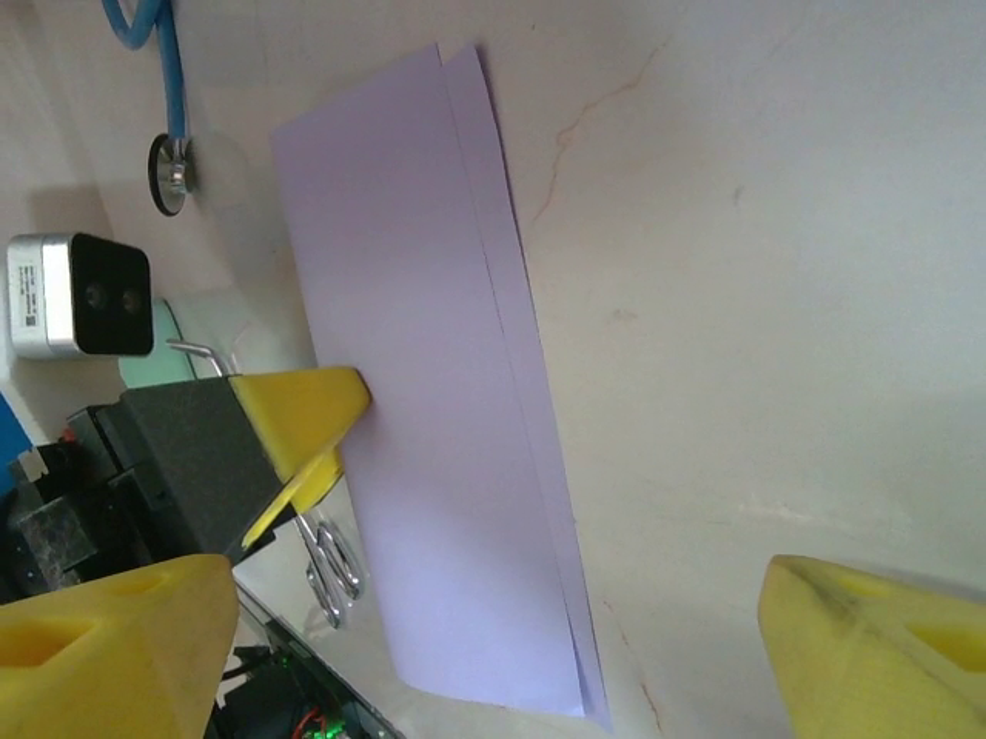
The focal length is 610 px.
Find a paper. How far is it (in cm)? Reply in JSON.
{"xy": [392, 176], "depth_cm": 18.3}
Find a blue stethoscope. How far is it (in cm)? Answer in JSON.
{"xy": [170, 168], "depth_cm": 33.8}
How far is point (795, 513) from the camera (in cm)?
11.1
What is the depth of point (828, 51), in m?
0.09
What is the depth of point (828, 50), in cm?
8.5
